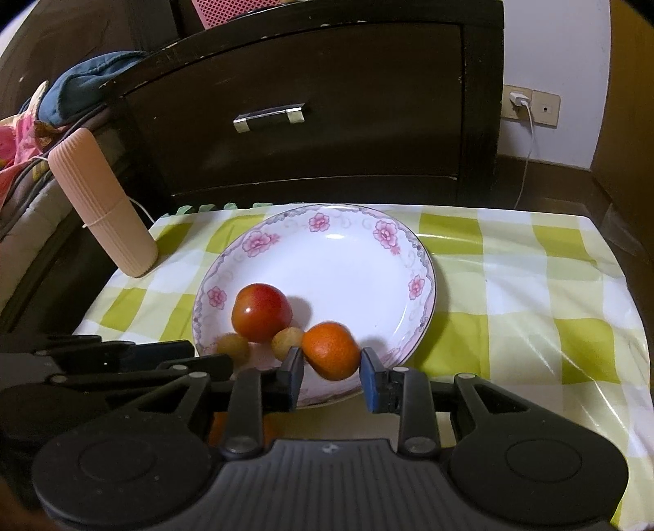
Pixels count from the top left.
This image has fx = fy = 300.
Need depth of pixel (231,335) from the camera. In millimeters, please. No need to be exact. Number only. 206
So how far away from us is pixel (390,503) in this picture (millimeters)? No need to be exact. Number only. 41
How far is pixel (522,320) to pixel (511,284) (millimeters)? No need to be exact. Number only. 33
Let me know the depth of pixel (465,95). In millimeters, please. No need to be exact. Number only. 266
